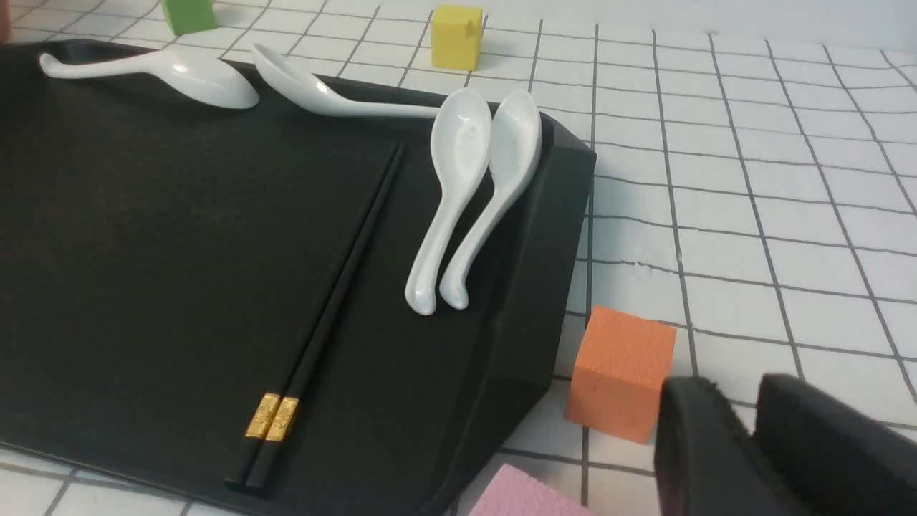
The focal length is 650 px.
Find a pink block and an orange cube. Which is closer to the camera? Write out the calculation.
Pink block: pixel (517, 495), depth ≈ 20.9 cm
Orange cube: pixel (622, 366), depth ≈ 24.8 cm
Depths: 20.9 < 24.8
Answer: pink block
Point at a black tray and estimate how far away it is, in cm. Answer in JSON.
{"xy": [428, 384], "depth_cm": 28.2}
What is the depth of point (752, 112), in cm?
47.8
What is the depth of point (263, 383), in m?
0.280
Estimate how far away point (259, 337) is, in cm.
29.9
